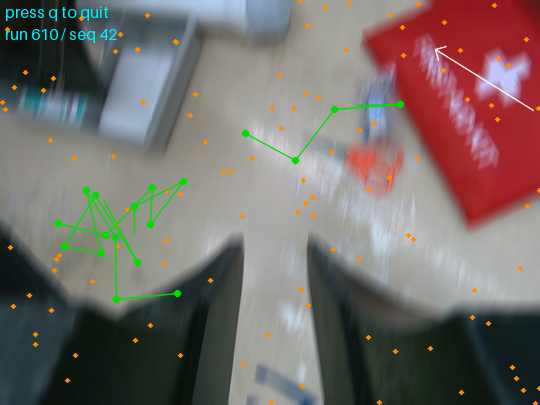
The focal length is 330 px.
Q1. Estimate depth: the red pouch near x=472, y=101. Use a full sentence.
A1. The range from the camera to the red pouch near x=472, y=101 is 25.2 cm.

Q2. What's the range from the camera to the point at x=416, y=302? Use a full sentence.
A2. The point at x=416, y=302 sits 26.6 cm from the camera.

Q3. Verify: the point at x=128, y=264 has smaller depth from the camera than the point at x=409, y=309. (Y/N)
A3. N

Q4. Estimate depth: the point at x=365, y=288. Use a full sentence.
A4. The z-distance from the camera to the point at x=365, y=288 is 9.0 cm.

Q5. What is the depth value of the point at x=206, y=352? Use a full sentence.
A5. Seen from the camera, the point at x=206, y=352 lies at a depth of 7.4 cm.

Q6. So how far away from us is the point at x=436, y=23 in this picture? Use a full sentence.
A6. Seen from the camera, the point at x=436, y=23 lies at a depth of 27.1 cm.

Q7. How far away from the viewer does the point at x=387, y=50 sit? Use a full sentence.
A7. The depth at the point at x=387, y=50 is 28.2 cm.

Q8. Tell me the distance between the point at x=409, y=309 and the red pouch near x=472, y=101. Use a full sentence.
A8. Taking depth into account, the point at x=409, y=309 and the red pouch near x=472, y=101 are 24.1 cm apart.

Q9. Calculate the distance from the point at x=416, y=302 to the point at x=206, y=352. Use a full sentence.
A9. From the point at x=416, y=302 to the point at x=206, y=352 it is 23.5 cm.

